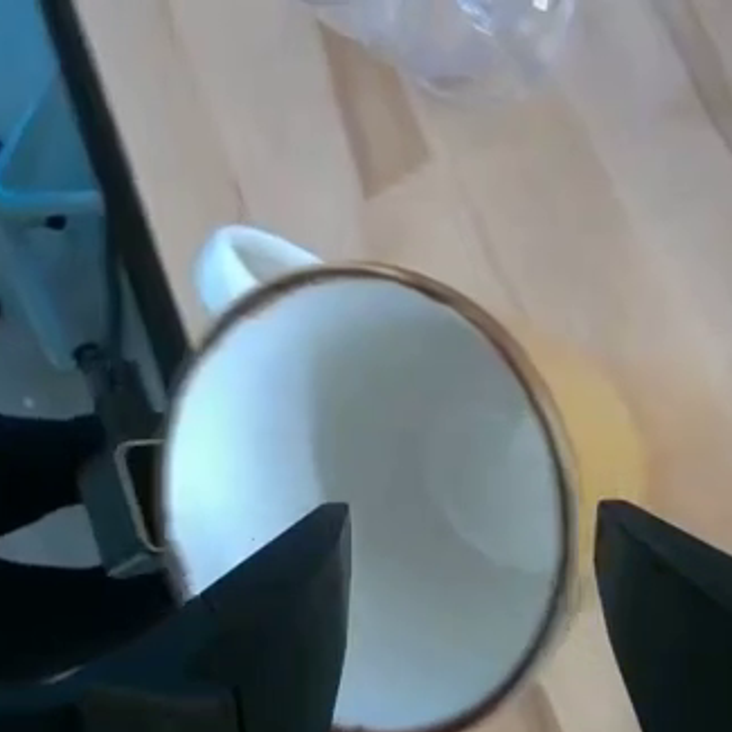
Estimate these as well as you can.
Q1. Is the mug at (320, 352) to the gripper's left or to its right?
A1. Relative to the gripper, the mug at (320, 352) is on the left.

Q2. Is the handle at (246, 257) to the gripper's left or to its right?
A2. Relative to the gripper, the handle at (246, 257) is on the left.

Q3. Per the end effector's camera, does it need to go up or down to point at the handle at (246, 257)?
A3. For pointing at the handle at (246, 257), the required shift in the wrist image is up.

